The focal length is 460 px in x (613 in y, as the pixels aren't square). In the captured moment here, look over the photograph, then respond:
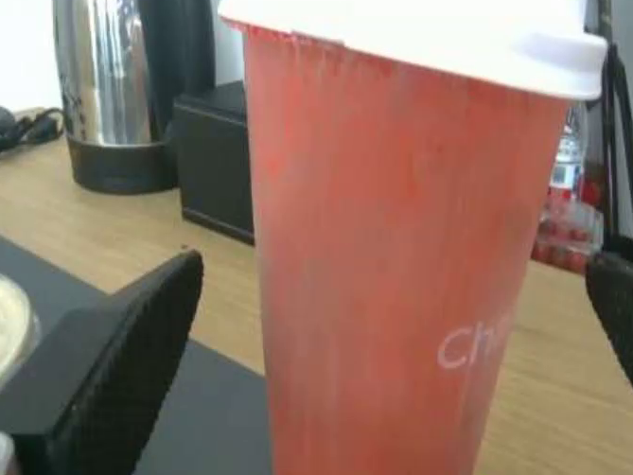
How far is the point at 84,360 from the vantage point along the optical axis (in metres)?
0.085

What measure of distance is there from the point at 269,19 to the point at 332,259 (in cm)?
3.8

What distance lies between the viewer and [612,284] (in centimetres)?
10.8

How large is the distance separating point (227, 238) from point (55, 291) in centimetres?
14.9

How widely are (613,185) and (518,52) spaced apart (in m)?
2.364

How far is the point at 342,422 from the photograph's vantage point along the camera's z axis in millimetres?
115

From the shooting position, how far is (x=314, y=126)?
0.303 feet

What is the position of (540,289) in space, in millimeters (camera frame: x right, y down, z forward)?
(209, 36, 410)

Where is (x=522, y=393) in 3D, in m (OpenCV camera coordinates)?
(0.143, 0.081, 0.304)

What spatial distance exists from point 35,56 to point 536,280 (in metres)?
0.829

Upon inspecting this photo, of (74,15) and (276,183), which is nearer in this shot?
(276,183)

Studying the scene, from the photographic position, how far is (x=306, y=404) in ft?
0.396

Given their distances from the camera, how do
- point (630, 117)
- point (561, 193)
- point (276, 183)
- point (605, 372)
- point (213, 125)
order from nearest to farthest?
point (276, 183) < point (605, 372) < point (213, 125) < point (561, 193) < point (630, 117)

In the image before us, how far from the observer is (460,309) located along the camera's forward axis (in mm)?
104

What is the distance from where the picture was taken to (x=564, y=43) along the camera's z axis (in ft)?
0.260

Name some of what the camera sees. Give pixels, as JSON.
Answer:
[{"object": "cup", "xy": [401, 208]}]

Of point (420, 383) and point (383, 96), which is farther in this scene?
point (420, 383)

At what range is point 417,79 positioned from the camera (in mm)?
81
